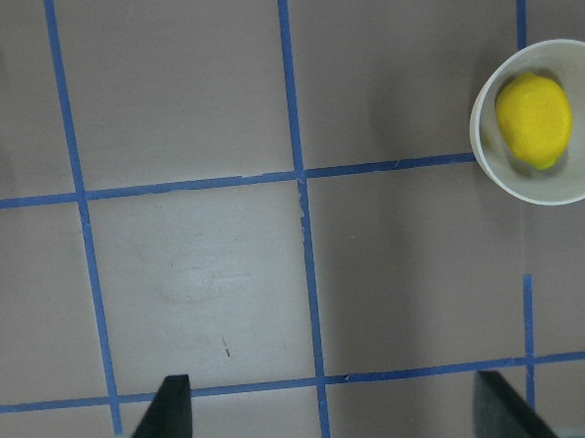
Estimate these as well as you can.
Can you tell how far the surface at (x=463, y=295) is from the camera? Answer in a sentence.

The surface at (x=463, y=295) sits 51.5 centimeters from the camera.

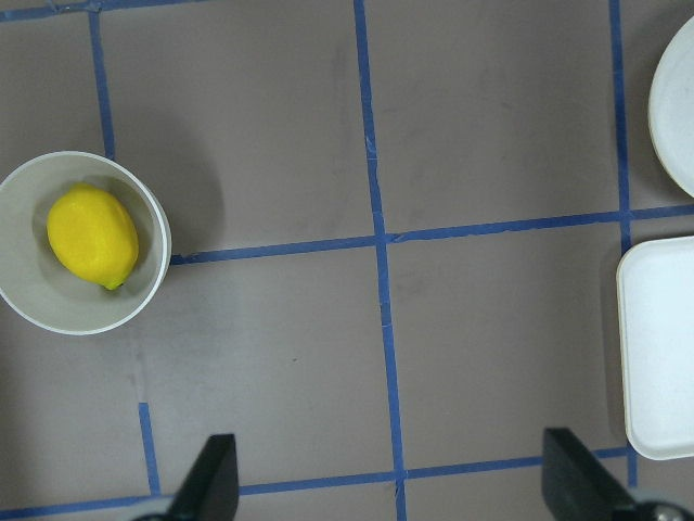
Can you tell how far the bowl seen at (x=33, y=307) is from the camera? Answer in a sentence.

The bowl seen at (x=33, y=307) sits 42.9 centimeters from the camera.

